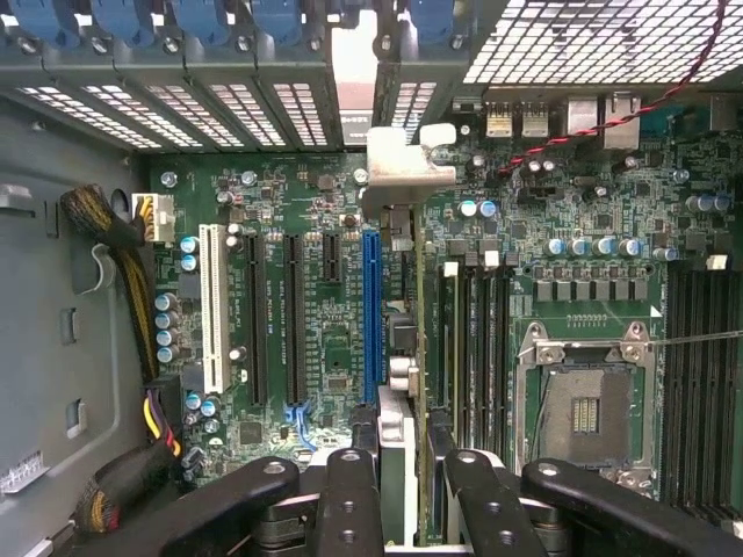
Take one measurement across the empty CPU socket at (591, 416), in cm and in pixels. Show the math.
Physical size: about 4.8 cm
Opposite edges: (544, 415), (630, 417)
Apparent size = sqrt((630 - 544)^2 + (417 - 415)^2) = 86 px
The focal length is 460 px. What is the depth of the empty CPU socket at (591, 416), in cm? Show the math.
Distance from the camera = focal length * physical size / apparent size = 460 * 4.8 / 86 = 25.7 cm
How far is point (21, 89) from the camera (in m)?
0.14
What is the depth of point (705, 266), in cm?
22.6
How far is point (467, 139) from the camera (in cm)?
23.6
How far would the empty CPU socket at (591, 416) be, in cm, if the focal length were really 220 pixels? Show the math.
Distance from the camera = focal length * physical size / apparent size = 220 * 4.8 / 86 = 12.3 cm
